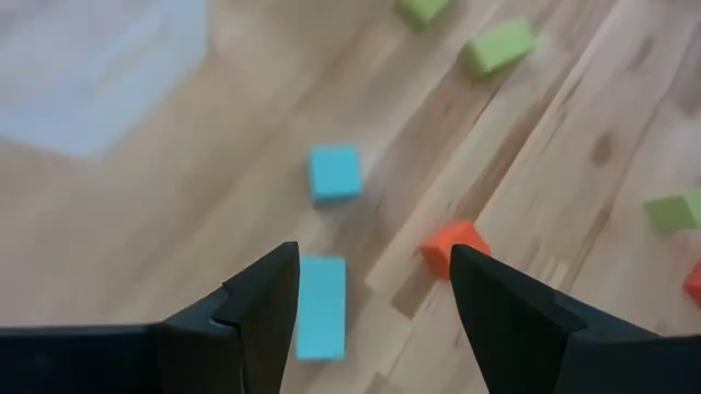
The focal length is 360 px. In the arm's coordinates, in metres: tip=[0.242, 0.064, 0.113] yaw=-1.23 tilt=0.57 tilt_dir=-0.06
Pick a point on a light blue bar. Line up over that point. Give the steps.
Light blue bar: pixel (319, 306)
Going straight down, the gripper lands at: (325, 262)
Offset right in the picture ≈ -0.004 m
Offset up in the picture ≈ -0.026 m
Picture right, in the arm's axes = (cos(yaw), sin(yaw)) = (cos(-1.23), sin(-1.23)) = (0.334, -0.942)
Picture up, in the arm's axes = (-sin(yaw), cos(yaw)) = (0.942, 0.334)
Move = offset right × picture right + offset up × picture up = -0.004 × (0.334, -0.942) + (-0.026) × (0.942, 0.334) = (-0.026, -0.005) m
Goal = tip + move = (0.242, 0.064) + (-0.026, -0.005) = (0.216, 0.059) m
Length of the move = √((-0.026)² + (-0.005)²) = 0.026 m
Lined up before the move (within 0.02 m)? 0.026 ≥ 0.02, so no
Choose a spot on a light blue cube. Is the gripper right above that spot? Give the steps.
Light blue cube: pixel (333, 173)
Going straight down, the gripper lands at: (325, 262)
Offset right in the picture ≈ 0.002 m
Offset up in the picture ≈ 0.052 m
Picture right, in the arm's axes = (cos(yaw), sin(yaw)) = (cos(-1.23), sin(-1.23)) = (0.334, -0.942)
Picture up, in the arm's axes = (-sin(yaw), cos(yaw)) = (0.942, 0.334)
Move = offset right × picture right + offset up × picture up = 0.002 × (0.334, -0.942) + 0.052 × (0.942, 0.334) = (0.050, 0.015) m
Goal = tip + move = (0.242, 0.064) + (0.050, 0.015) = (0.292, 0.079) m
Length of the move = √(0.050² + 0.015²) = 0.052 m
Lined up (within 0.02 m)? 0.052 ≥ 0.02, so no
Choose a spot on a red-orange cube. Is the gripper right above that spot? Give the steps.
Red-orange cube: pixel (440, 256)
Going straight down, the gripper lands at: (325, 262)
Offset right in the picture ≈ 0.072 m
Offset up in the picture ≈ 0.003 m
Picture right, in the arm's axes = (cos(yaw), sin(yaw)) = (cos(-1.23), sin(-1.23)) = (0.334, -0.942)
Picture up, in the arm's axes = (-sin(yaw), cos(yaw)) = (0.942, 0.334)
Move = offset right × picture right + offset up × picture up = 0.072 × (0.334, -0.942) + 0.003 × (0.942, 0.334) = (0.027, -0.067) m
Goal = tip + move = (0.242, 0.064) + (0.027, -0.067) = (0.269, -0.003) m
Length of the move = √(0.027² + (-0.067)²) = 0.072 m
Lined up (within 0.02 m)? 0.072 ≥ 0.02, so no
